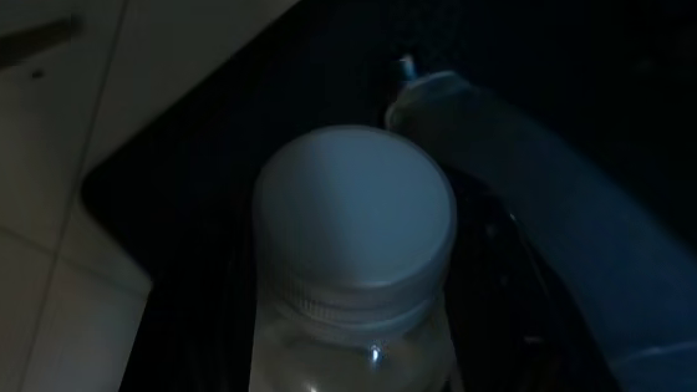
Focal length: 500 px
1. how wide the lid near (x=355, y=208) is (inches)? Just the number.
1.2
